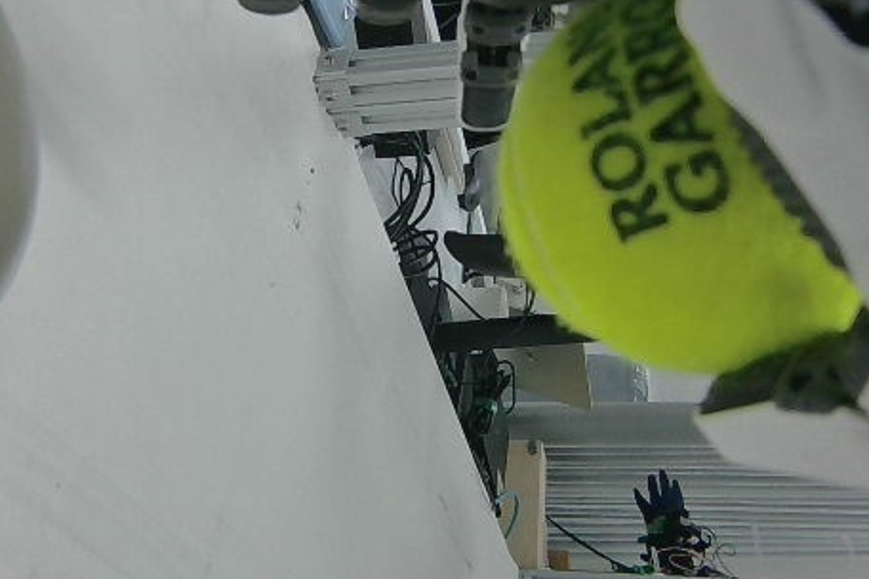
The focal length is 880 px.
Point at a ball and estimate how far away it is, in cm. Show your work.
Position in the image: (643, 219)
Endpoints: (554, 38), (737, 368)
Size in the image = √((737 − 554)² + (368 − 38)²) = 377 px
Physical size ≈ 5.7 cm
Depth = focal length × physical size / size in the image = 880 × 5.7 / 377 = 13.3 cm
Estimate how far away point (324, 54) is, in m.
0.66
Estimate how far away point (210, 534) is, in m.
0.47
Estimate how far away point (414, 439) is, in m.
0.90
